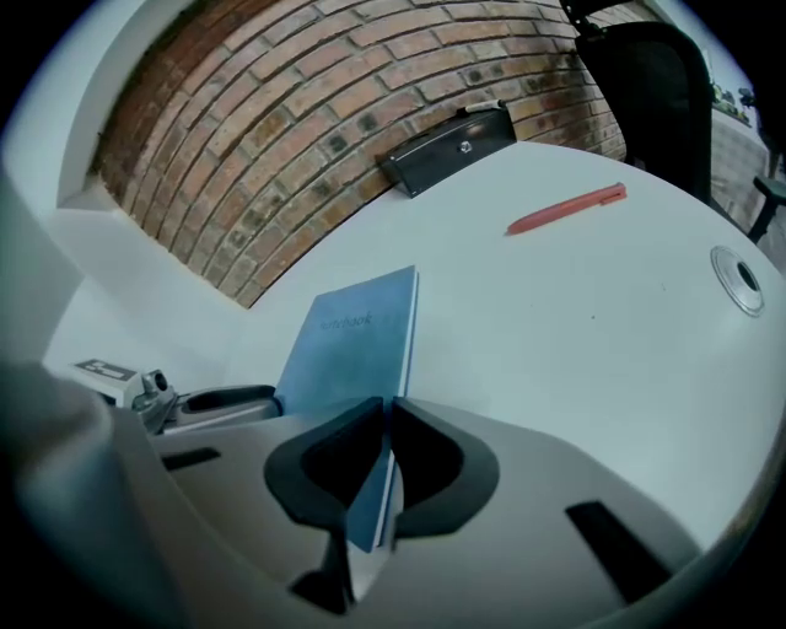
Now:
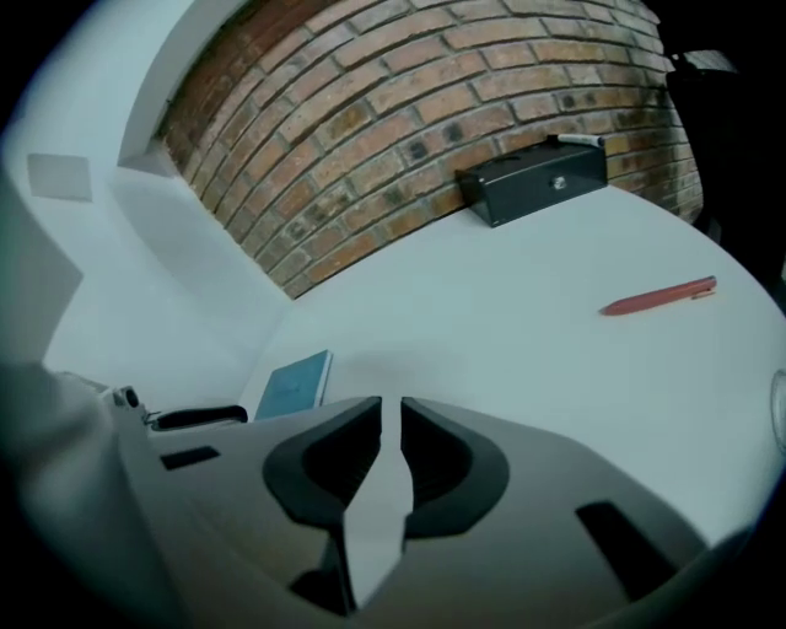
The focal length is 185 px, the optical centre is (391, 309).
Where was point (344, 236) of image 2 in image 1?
[284, 235]
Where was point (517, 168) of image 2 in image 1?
[425, 142]
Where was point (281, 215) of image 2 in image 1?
[221, 227]
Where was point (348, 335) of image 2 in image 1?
[297, 320]
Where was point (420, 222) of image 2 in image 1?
[352, 209]
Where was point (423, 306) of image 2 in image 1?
[356, 275]
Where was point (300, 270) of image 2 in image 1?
[248, 277]
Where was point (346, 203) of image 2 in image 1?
[280, 203]
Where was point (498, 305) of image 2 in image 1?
[415, 256]
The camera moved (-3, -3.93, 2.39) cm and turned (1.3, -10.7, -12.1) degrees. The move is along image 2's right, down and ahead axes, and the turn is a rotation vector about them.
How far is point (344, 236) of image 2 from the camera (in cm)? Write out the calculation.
In image 1: (284, 235)
Lens distortion: too large to triangulate
Depth ≈ 41.6 cm
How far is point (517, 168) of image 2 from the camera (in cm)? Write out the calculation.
In image 1: (425, 142)
Lens distortion: too large to triangulate
Depth ≈ 19.7 cm
